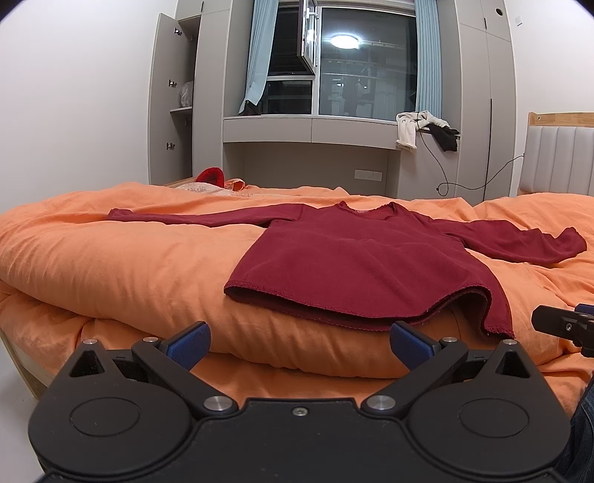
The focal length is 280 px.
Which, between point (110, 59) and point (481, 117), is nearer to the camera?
point (110, 59)

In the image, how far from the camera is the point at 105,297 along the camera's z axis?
0.278 metres

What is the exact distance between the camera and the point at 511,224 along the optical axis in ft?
1.710

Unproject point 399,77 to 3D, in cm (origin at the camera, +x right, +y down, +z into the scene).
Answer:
(104.2, -190.1, 234.1)

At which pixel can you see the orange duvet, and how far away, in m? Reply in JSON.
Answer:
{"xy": [129, 267], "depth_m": 0.285}

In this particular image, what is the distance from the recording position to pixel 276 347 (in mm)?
265

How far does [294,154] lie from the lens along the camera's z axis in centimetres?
244.8

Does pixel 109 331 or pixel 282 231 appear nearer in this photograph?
pixel 109 331

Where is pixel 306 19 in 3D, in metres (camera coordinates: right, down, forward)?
(0.040, -1.976, 1.664)

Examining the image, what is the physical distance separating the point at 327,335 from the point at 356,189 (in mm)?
2390

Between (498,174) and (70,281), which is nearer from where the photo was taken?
(70,281)

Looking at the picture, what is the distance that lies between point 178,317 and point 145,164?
205.1cm

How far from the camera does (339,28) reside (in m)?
2.156

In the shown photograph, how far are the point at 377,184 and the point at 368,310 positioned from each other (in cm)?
238.5

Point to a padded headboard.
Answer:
[557,159]

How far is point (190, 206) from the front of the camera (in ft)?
2.253

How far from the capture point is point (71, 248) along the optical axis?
0.972 ft

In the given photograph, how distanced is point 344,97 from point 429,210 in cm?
226.8

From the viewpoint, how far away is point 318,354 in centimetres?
26.1
